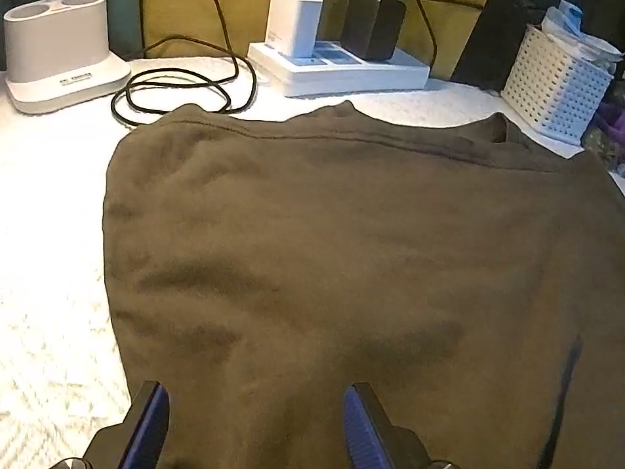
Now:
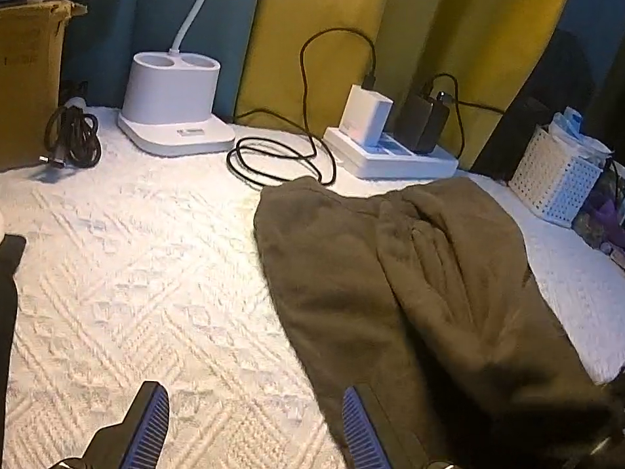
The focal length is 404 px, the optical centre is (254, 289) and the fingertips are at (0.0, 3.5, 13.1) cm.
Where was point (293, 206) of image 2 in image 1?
[158, 147]
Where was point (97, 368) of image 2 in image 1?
out of view
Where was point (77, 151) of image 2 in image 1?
out of view
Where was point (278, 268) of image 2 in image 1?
[118, 234]
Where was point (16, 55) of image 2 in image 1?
out of view
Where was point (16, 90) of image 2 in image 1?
out of view
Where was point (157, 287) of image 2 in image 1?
out of view
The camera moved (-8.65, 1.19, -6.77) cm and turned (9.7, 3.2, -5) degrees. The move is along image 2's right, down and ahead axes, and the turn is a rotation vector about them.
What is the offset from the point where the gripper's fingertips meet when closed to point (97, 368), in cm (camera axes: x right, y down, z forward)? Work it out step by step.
In image 1: out of view, so can't triangulate
Estimated depth: about 17.4 cm
Right of the camera: about -7.3 cm
Down from the camera: about 3.7 cm
Offset = (right, down, depth) - fingertips = (-7.3, 3.7, 17.4) - (0.0, 3.5, 13.1) = (-7.3, 0.2, 4.3) cm
Is that point where the fingertips would close? no
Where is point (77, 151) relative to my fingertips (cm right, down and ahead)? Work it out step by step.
In image 1: out of view, so can't triangulate
Estimated depth: about 28.6 cm
Right of the camera: about -14.1 cm
Down from the camera: about -11.0 cm
Offset = (right, down, depth) - fingertips = (-14.1, -11.0, 28.6) - (0.0, 3.5, 13.1) = (-14.1, -14.5, 15.5) cm
Is that point where the fingertips would close? no
